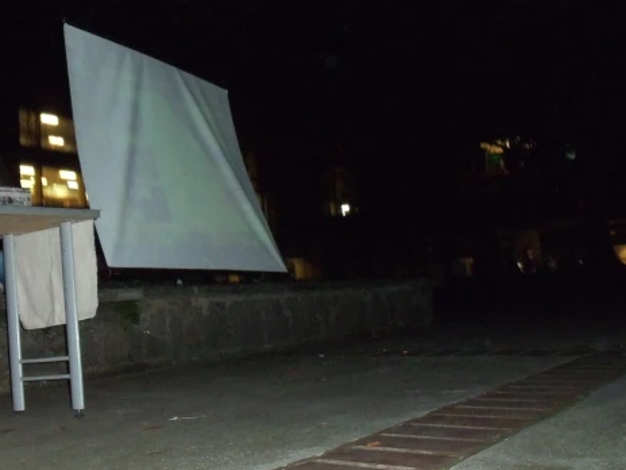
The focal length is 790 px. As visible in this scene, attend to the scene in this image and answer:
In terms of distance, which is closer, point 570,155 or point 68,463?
point 68,463

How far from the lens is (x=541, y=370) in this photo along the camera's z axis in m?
4.99

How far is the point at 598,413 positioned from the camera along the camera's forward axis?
3572 millimetres

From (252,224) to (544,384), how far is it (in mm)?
2422

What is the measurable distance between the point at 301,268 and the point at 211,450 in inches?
1300

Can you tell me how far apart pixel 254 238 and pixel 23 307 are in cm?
203

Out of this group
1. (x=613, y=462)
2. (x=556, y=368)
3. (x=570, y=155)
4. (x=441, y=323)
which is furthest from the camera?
(x=570, y=155)

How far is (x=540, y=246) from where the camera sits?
43.8 meters

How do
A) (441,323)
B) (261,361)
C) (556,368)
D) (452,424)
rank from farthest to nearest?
(441,323)
(261,361)
(556,368)
(452,424)

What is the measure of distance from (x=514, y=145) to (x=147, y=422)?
28.3m

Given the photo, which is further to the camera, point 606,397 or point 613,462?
point 606,397

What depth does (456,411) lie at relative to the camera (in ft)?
12.3

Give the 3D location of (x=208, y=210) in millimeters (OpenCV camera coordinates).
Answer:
(-728, -173, 5458)

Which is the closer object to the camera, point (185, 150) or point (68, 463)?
point (68, 463)

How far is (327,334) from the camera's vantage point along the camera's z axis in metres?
7.91

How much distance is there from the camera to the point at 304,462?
288 centimetres

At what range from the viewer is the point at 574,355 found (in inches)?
224

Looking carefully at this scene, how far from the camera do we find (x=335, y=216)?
118ft

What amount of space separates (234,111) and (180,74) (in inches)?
734

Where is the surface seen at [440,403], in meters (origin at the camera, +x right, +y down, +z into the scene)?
(0.62, 0.83, 3.99)

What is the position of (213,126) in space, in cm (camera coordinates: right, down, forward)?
(-74, -81, 580)

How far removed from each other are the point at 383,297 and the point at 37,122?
17139mm

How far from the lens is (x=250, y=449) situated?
10.3 feet
